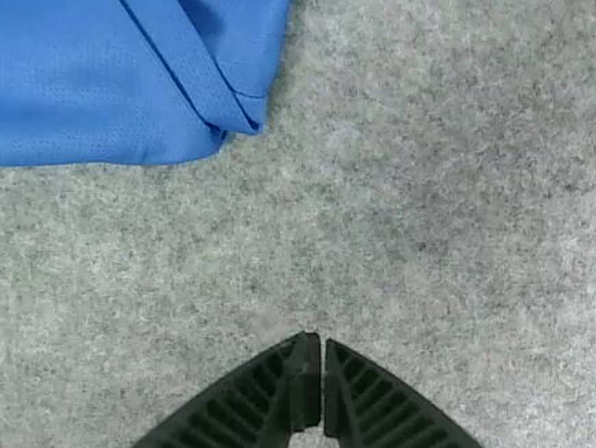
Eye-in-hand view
Guess how far the blue shirt at (63, 45) is from the lens. In m, please. Round it. Return JSON.

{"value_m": 0.17}

How far does the surface at (191, 150) lie from the point of view of this shot? In m, please. Round it. Return JSON.

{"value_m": 0.18}

In this picture, how far from the camera is the surface at (160, 236)? In m, please. Round it. Return JSON.

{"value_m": 0.20}

Would the surface at (296, 311) be more than 0.13 m from the camera in this shot? Return JSON.

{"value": true}

Let me know the depth of the surface at (399, 322). In m, please. Round it. Return JSON.

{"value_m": 0.21}

What is the depth value of the surface at (577, 302)? In m, please. Round it. Return JSON.

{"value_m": 0.21}

